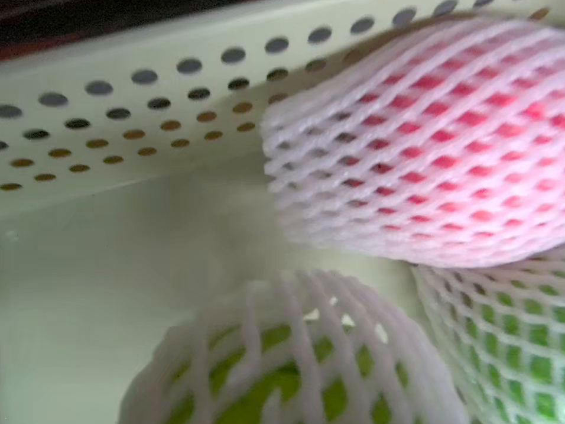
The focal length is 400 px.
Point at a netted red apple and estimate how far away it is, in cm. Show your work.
Position in the image: (471, 142)
Edges: (432, 25), (520, 259)
Apparent size = √((520 − 432)² + (259 − 25)²) = 250 px
Physical size ≈ 7.6 cm
Distance from the camera = focal length × physical size ÷ apparent size = 400 × 7.6 ÷ 250 = 12.2 cm
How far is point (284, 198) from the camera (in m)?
0.136
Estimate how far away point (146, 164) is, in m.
0.175
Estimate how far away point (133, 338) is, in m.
0.177
